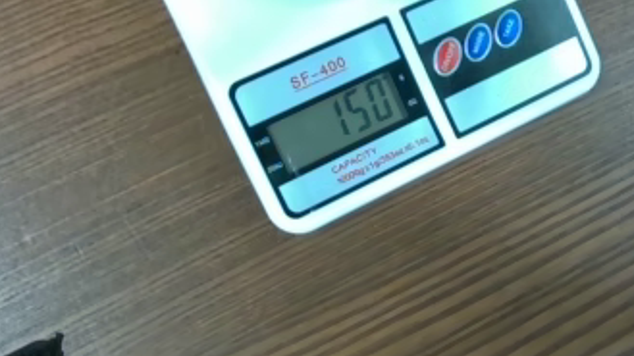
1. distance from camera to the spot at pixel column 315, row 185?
23.8 cm
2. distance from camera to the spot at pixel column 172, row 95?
25.4 cm
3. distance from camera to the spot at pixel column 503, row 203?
26.1 cm
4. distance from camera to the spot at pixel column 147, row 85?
25.4 cm
